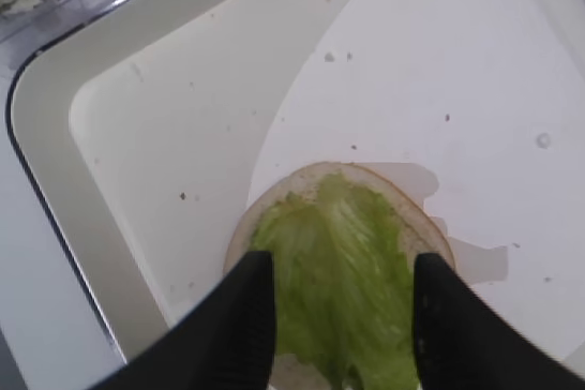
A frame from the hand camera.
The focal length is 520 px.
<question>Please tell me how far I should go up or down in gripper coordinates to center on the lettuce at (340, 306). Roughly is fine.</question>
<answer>It's 2 in down.</answer>
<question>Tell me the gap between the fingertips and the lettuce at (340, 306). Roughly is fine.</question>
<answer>3 in in a straight line.</answer>
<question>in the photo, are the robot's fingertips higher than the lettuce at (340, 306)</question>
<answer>Yes.</answer>
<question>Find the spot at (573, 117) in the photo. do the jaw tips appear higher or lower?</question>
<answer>In the photo, the jaw tips appear lower than the spot at (573, 117).</answer>
